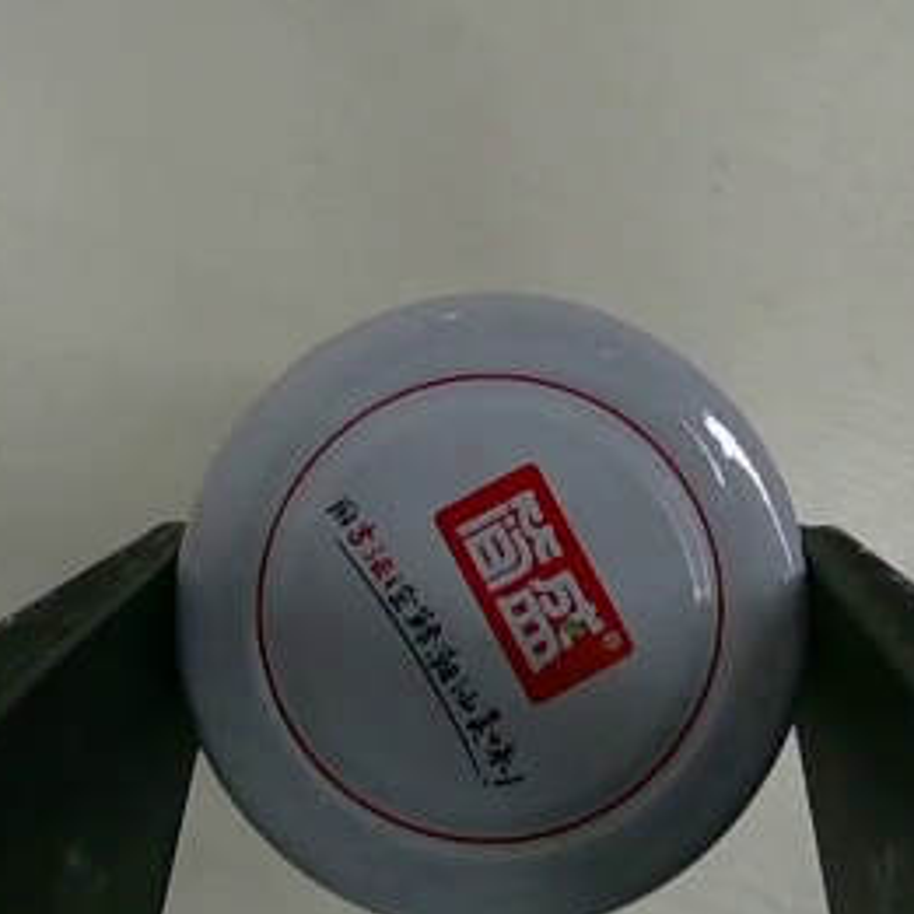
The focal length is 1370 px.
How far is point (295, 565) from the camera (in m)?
0.129
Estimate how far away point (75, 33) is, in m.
0.260
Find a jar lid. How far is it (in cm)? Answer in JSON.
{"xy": [492, 555], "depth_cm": 12.9}
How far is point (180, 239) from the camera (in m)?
0.256
